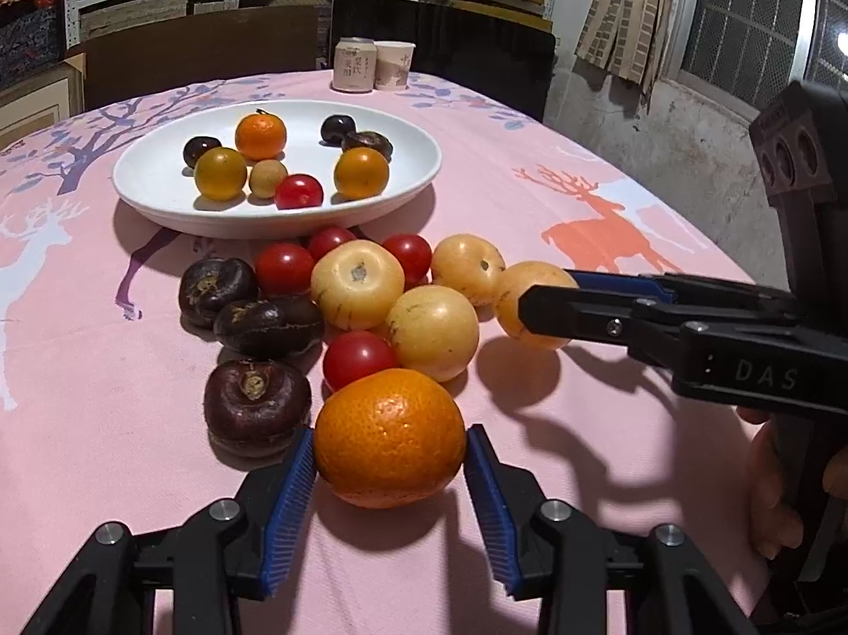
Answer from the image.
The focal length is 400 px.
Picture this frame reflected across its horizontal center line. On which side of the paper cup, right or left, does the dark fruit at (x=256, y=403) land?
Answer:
Left
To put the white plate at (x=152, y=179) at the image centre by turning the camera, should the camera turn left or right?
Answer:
Left
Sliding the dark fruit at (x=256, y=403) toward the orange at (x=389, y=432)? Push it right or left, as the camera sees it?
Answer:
Right
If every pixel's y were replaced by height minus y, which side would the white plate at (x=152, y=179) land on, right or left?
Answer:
Left
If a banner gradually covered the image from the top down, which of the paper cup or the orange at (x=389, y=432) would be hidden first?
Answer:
The paper cup
